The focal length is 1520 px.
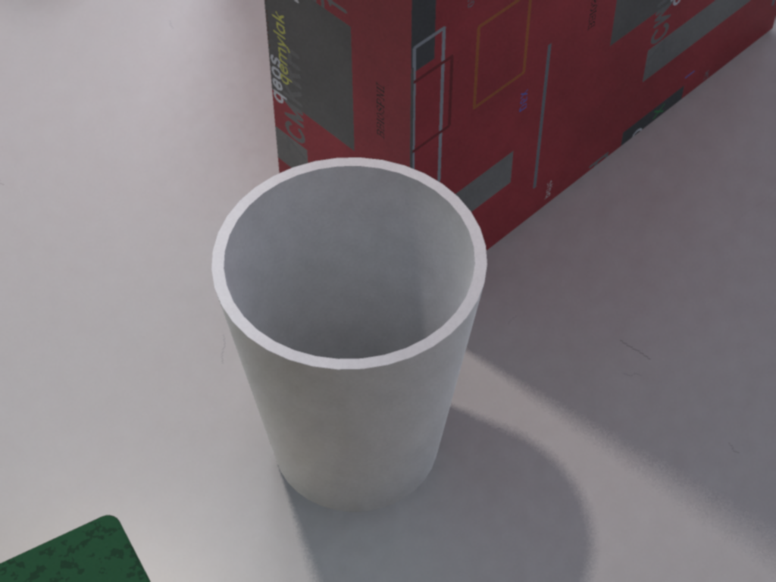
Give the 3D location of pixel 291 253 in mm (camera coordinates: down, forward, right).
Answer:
(-10, 414, -26)

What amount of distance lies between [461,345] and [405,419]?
2.4cm

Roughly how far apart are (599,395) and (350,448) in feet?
0.312

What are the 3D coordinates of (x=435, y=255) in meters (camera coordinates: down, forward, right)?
(-0.009, 0.407, 0.013)

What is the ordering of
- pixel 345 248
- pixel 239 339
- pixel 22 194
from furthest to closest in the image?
pixel 22 194, pixel 345 248, pixel 239 339

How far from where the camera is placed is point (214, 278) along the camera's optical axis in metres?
0.376

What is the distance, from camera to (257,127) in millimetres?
525

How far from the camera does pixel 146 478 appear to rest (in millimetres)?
437

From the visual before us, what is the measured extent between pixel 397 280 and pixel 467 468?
60 mm

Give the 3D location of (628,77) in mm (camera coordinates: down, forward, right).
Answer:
(-69, 491, 78)

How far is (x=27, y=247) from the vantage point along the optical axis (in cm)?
49.2

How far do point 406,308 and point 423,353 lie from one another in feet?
0.222

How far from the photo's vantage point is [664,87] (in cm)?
51.6

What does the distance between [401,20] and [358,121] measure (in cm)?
5.1

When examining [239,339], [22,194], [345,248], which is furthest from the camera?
[22,194]

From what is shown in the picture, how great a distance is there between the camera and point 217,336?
46.9 cm

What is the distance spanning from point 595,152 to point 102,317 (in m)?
0.170

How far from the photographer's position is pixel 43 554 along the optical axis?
382mm

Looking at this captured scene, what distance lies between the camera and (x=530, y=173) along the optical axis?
480 mm

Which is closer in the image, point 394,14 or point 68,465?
point 394,14

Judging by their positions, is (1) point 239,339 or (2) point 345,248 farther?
(2) point 345,248

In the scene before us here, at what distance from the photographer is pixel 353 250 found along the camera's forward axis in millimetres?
420
